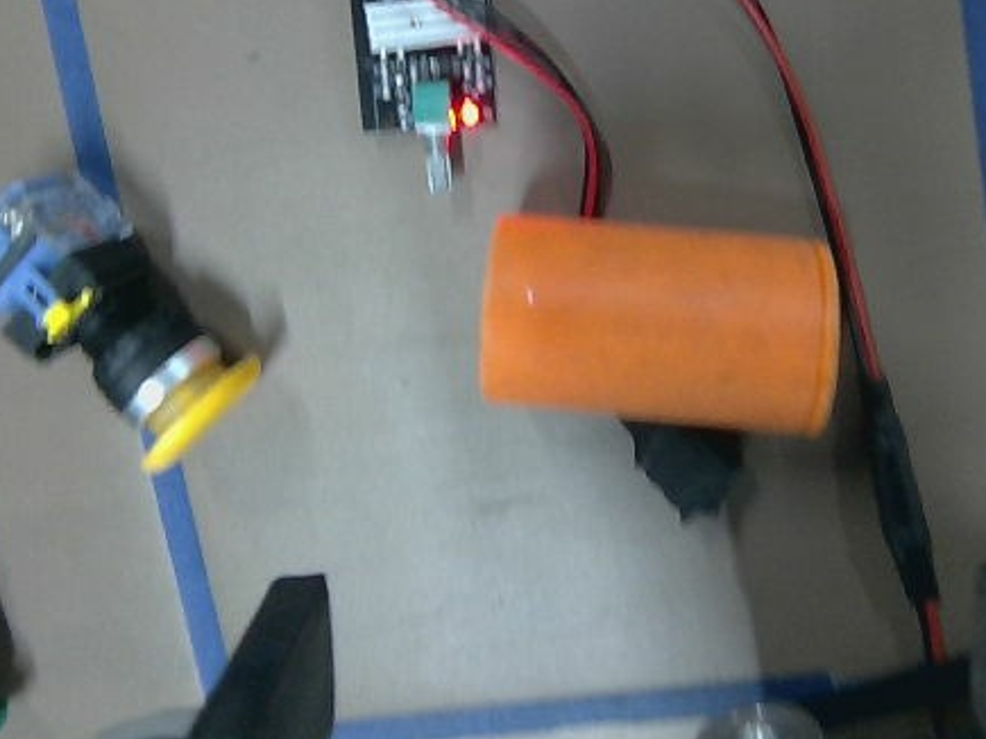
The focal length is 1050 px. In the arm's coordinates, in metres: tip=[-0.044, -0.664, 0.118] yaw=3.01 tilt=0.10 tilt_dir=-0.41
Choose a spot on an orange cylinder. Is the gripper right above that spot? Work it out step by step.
Orange cylinder: pixel (629, 320)
Going straight down, the gripper lands at: (654, 426)
Error right in the picture ≈ -0.005 m
Error up in the picture ≈ 0.027 m
Picture right, in the arm's axes = (cos(yaw), sin(yaw)) = (cos(3.01), sin(3.01)) = (-0.991, 0.131)
Picture up, in the arm's axes = (-sin(yaw), cos(yaw)) = (-0.131, -0.991)
Move = error right · picture right + error up · picture up = -0.005 · (-0.991, 0.131) + 0.027 · (-0.131, -0.991) = (0.001, -0.027) m
Target = tip + move = (-0.044, -0.664) + (0.001, -0.027) = (-0.043, -0.691) m
Length of the move = √(0.001² + (-0.027)²) = 0.027 m
Lined up (within 0.02 m)? 0.027 ≥ 0.02, so no
